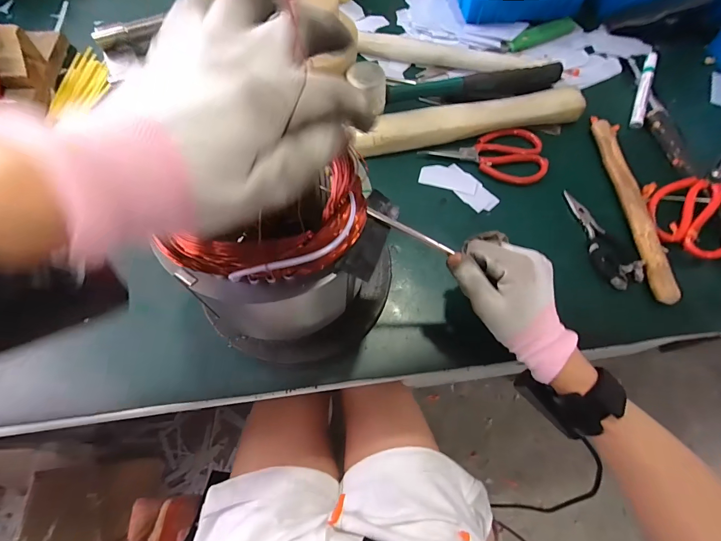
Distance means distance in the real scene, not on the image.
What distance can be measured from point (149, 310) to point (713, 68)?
82.2 centimetres

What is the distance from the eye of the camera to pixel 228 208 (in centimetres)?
15.3

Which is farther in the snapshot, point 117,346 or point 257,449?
point 257,449

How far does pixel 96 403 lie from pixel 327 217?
311mm

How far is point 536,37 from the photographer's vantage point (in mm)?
537

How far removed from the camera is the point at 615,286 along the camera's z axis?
1.259 ft

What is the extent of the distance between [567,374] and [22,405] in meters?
0.48

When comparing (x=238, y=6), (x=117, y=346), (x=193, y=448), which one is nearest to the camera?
(x=238, y=6)

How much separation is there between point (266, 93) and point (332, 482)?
506 mm

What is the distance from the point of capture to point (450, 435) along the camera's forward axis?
992mm

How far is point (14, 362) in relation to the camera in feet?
1.19

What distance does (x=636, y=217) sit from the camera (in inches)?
15.74

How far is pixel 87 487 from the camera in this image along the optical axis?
63.9 centimetres

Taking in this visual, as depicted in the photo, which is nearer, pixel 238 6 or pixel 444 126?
pixel 238 6

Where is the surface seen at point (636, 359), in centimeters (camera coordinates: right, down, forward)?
(88.7, 28.4, 113.3)

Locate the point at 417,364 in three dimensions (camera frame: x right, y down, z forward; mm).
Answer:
(59, 96, 369)

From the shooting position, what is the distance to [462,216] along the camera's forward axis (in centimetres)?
43.3

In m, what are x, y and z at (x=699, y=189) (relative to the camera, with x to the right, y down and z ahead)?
(0.392, -0.094, 0.404)

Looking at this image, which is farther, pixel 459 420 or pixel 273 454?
pixel 459 420

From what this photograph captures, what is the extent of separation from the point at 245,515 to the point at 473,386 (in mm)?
740

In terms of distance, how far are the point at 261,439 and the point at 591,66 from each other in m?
0.72

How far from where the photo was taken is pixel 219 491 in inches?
18.58

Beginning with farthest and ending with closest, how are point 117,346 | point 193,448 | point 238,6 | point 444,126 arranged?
point 193,448 > point 444,126 > point 117,346 > point 238,6
